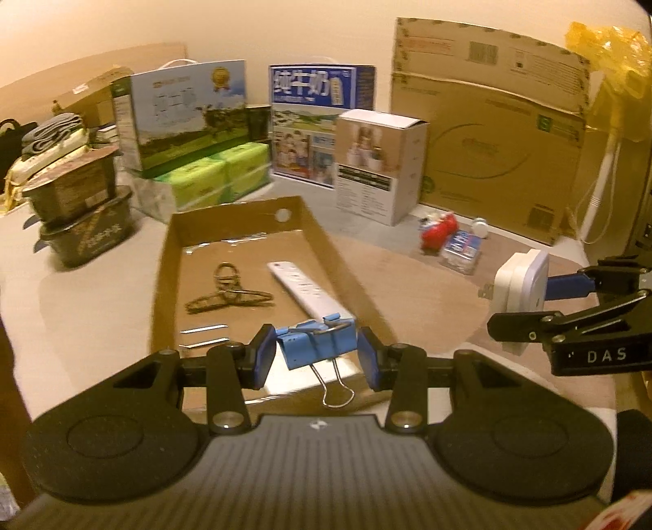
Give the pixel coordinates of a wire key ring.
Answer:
(225,292)

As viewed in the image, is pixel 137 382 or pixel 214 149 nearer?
pixel 137 382

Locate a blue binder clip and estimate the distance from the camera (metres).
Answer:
[315, 347], 0.144 metres

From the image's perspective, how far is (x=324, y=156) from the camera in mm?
633

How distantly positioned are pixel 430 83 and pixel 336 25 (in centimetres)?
87.6

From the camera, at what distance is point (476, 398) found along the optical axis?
6.3 centimetres

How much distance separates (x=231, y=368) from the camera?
0.086 m

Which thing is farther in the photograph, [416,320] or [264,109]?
[264,109]

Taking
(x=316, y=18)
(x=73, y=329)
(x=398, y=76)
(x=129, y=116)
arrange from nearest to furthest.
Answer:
1. (x=73, y=329)
2. (x=129, y=116)
3. (x=398, y=76)
4. (x=316, y=18)

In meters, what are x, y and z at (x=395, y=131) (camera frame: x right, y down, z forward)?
(0.122, -0.198, 0.439)

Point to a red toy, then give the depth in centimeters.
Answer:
(438, 232), 44.0 centimeters

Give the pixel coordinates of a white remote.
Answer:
(303, 292)

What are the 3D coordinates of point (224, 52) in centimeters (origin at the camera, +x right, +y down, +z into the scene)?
(-52.0, -114.5, 135.4)

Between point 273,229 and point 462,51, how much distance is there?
18.84 inches

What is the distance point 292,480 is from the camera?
4.3 cm

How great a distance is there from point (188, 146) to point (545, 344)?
607mm

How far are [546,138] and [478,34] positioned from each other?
225mm

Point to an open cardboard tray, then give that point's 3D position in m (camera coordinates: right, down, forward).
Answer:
[313, 228], at (-0.007, -0.042, 0.438)

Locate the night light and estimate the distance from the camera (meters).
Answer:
[520,281], 0.157 meters

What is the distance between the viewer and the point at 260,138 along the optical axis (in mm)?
712

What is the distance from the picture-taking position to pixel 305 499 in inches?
1.54

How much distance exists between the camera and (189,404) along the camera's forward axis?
0.247 meters

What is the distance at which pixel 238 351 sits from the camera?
0.341ft
